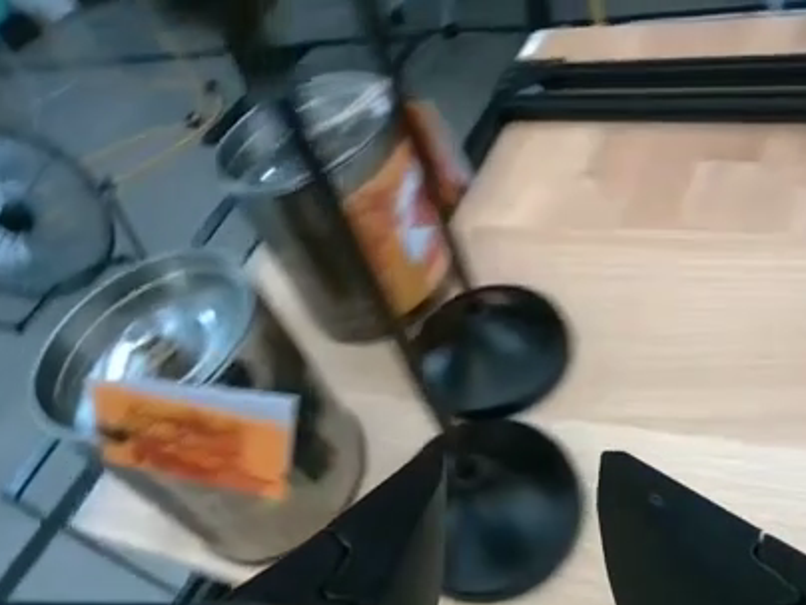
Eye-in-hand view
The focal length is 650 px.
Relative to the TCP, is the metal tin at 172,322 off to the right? no
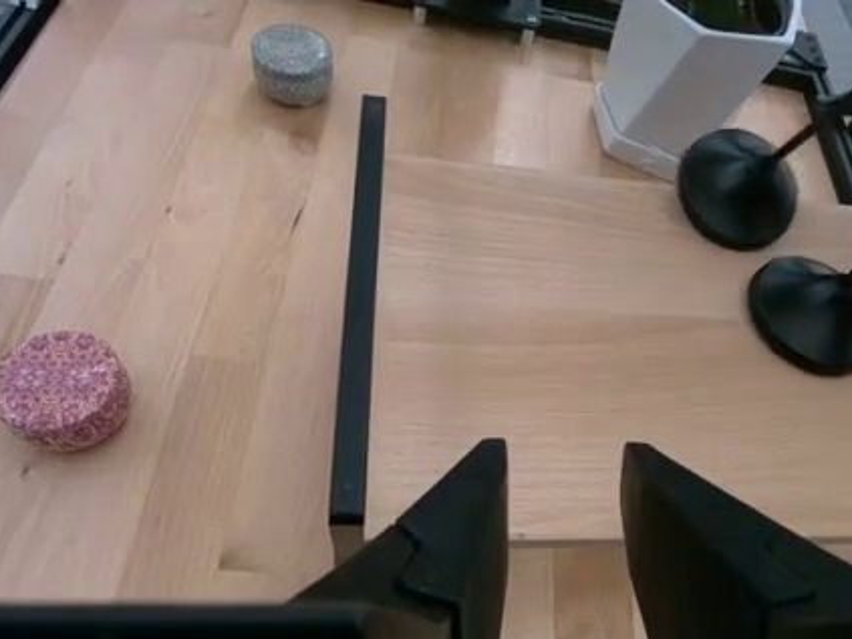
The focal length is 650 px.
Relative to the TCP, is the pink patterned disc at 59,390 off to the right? no
